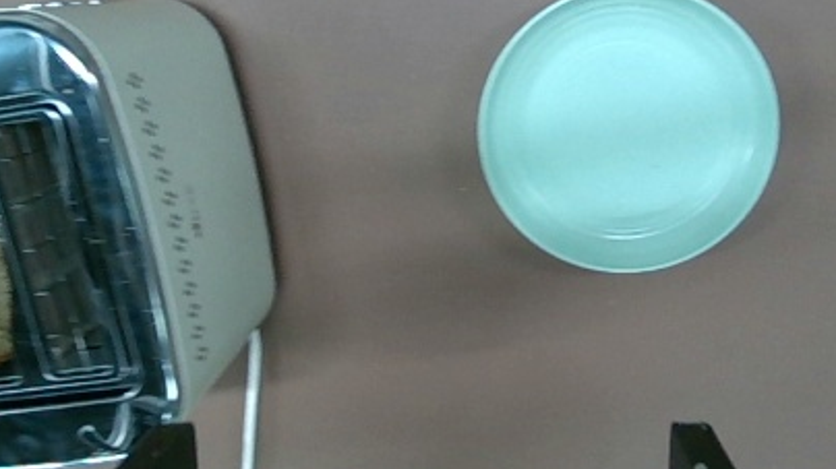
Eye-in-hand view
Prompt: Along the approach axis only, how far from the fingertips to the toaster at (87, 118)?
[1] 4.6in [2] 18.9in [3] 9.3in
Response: [3]

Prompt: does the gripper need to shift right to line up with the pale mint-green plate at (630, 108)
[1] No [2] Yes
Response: [2]

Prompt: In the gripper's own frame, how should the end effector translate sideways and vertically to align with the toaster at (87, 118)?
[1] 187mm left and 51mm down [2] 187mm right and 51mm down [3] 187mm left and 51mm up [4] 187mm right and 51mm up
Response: [3]

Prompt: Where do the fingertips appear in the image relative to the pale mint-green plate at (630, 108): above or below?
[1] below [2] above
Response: [1]

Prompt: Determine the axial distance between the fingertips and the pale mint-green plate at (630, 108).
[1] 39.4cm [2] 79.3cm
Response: [1]

